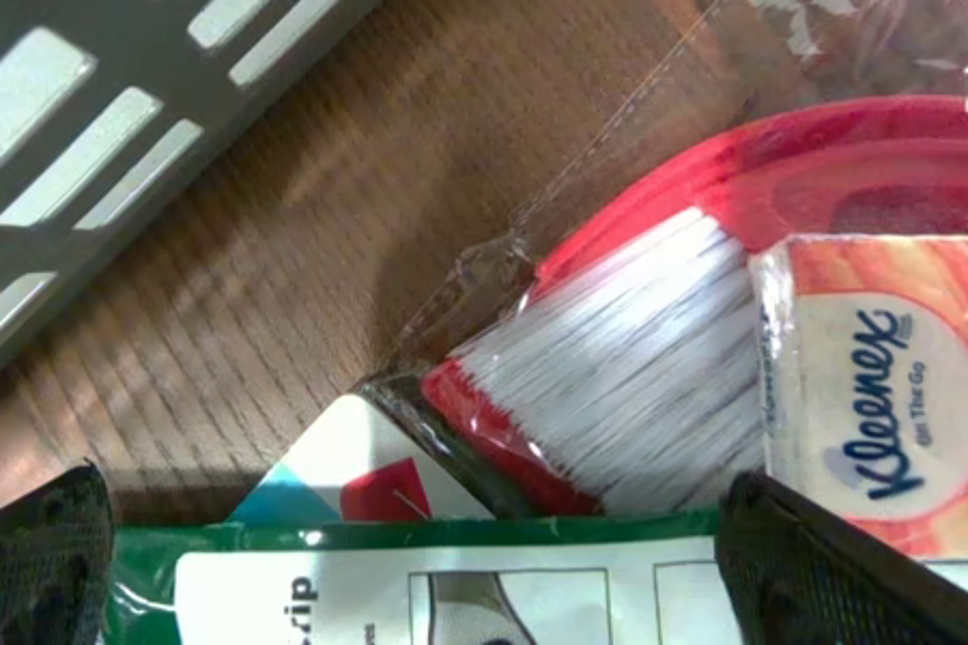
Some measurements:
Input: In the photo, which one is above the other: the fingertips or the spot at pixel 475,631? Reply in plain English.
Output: In the photo, the fingertips are above the spot at pixel 475,631.
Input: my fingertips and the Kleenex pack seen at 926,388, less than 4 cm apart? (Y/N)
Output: N.
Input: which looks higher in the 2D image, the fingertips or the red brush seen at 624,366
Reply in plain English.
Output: The red brush seen at 624,366 is higher in the 2D image.
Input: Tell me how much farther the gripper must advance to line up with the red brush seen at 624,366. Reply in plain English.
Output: 5.8 cm in the pointing direction.
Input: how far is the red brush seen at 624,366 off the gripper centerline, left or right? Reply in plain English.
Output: Best guess: 4.7 cm to the right.
